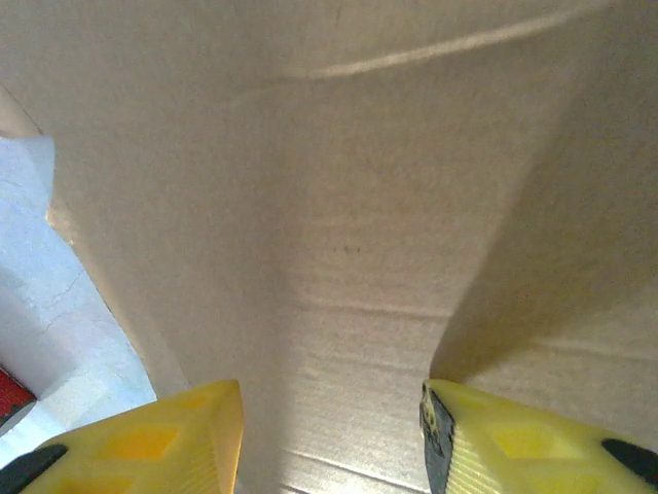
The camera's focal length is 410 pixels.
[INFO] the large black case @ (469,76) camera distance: can't see any large black case
